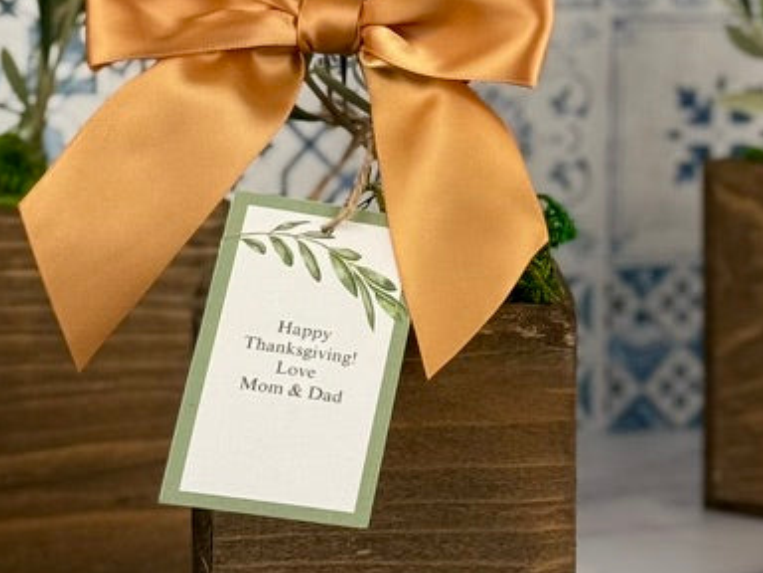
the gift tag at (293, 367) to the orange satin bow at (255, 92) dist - 7 centimeters
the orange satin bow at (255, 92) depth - 93 centimeters
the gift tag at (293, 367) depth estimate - 91 centimeters
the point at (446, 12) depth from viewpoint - 93 centimeters
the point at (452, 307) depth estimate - 91 centimeters
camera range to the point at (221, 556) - 93 centimeters
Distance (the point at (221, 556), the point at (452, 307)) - 9 centimeters
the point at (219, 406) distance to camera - 91 centimeters
